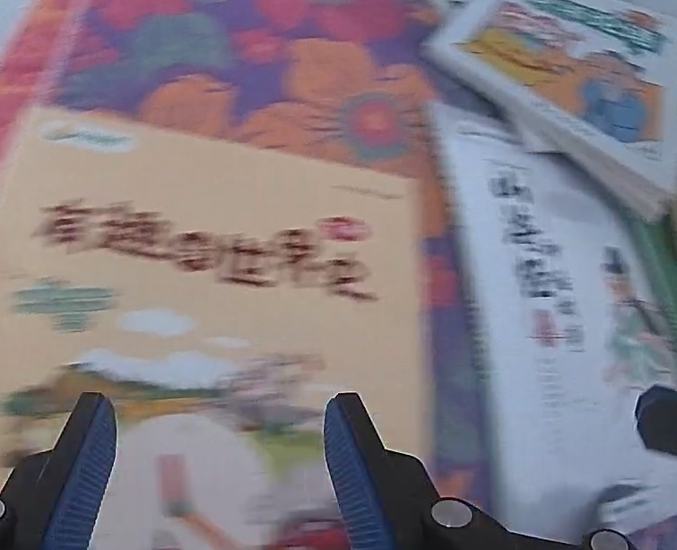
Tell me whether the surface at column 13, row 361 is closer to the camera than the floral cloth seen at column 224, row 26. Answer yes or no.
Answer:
yes
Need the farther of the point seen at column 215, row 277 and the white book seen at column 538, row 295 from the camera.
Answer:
the white book
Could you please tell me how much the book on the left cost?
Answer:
I'm sorry, but the photo doesn't show what it cost.
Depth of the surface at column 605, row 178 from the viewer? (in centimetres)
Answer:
28.2 centimetres
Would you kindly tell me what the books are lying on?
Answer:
A colourful flower-patterned surface.
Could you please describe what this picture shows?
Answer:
A slightly blurry view shows several illustrated books with Chinese writing on a colourful floral surface, with black and blue gripper fingers at the bottom edge.
